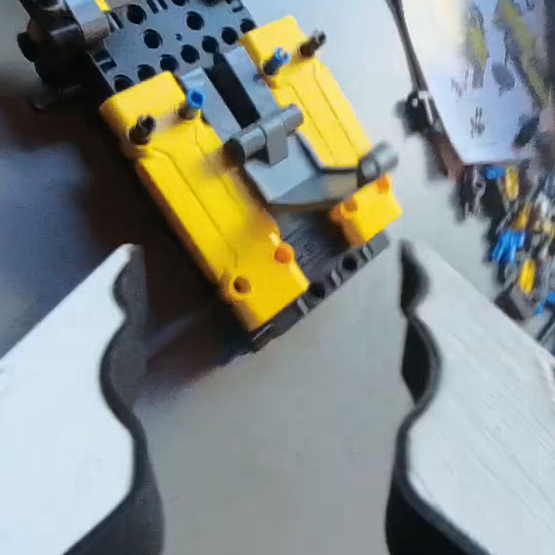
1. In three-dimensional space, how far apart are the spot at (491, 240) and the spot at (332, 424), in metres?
~0.122 m
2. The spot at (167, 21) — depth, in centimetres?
16.9 cm or so.
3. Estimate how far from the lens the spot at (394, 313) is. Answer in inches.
The depth is 8.7 in.
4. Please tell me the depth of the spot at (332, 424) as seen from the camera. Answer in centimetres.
19.7 cm, roughly.
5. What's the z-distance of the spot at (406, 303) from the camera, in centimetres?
13.2 cm from the camera.
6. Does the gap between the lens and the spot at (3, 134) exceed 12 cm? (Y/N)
Y.
